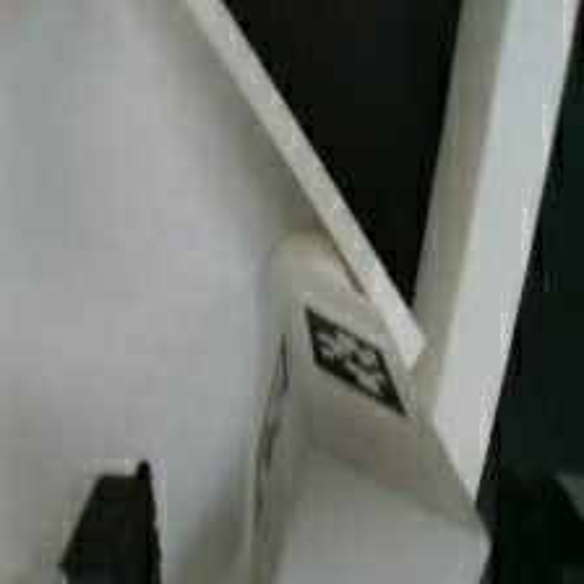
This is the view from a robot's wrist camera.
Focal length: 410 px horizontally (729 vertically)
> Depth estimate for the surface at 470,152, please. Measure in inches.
I'd say 5.0 in.
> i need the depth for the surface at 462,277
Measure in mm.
The depth is 126 mm.
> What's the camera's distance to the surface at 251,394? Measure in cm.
About 15.5 cm from the camera.
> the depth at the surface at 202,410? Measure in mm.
154 mm, roughly.
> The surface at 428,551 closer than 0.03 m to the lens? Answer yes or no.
No.
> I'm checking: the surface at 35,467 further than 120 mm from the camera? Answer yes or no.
Yes.
